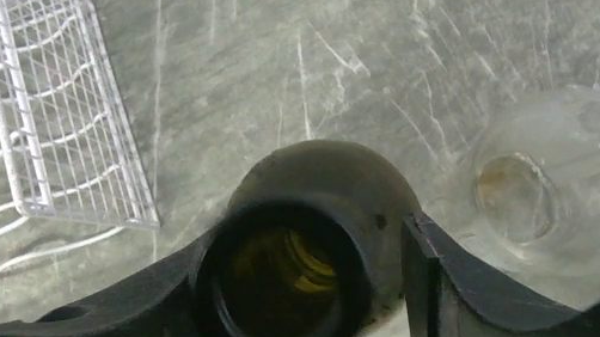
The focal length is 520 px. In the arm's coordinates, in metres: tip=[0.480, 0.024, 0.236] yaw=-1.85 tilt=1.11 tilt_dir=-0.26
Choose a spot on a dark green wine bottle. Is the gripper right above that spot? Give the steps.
Dark green wine bottle: at (298, 268)
Going straight down, the gripper lands at: (331, 222)
Error right in the image: about -0.006 m
Error up in the image: about -0.013 m
Image right, in the arm's axes = (cos(yaw), sin(yaw)) = (cos(-1.85), sin(-1.85)) = (-0.276, -0.961)
Image up, in the arm's axes = (-sin(yaw), cos(yaw)) = (0.961, -0.276)
Move = error right * image right + error up * image up = -0.006 * (-0.276, -0.961) + (-0.013) * (0.961, -0.276) = (-0.011, 0.009) m
New position = tip + move = (0.480, 0.024) + (-0.011, 0.009) = (0.469, 0.033) m
Length of the move = sqrt((-0.011)^2 + 0.009^2) = 0.014 m
Lined up (within 0.02 m)? 0.014 < 0.02, so yes
